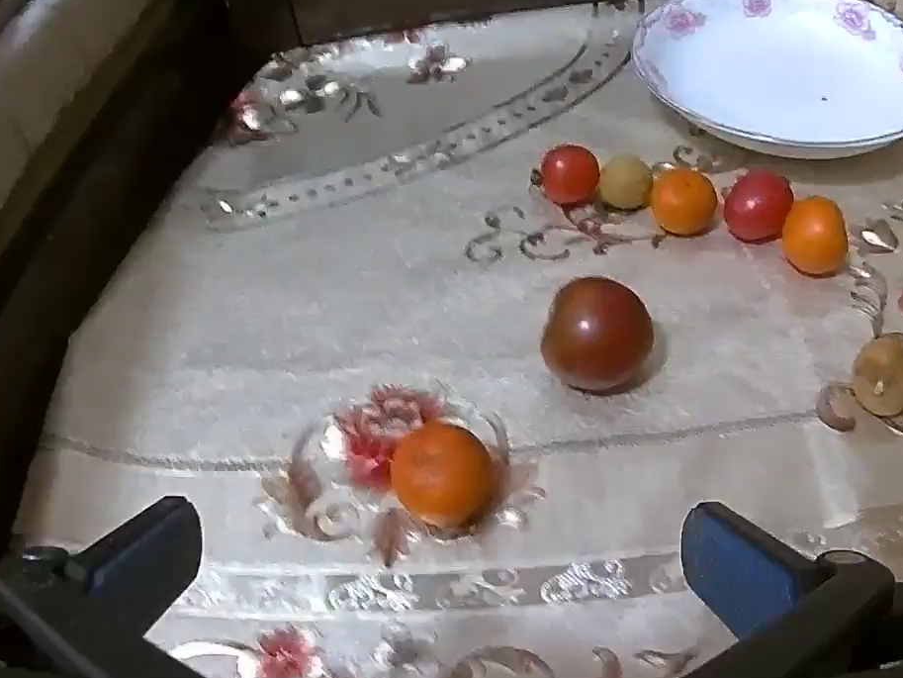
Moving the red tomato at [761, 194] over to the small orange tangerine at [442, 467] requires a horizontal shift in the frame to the left.
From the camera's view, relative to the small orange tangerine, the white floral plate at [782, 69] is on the right.
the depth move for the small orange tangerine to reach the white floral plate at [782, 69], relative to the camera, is farther
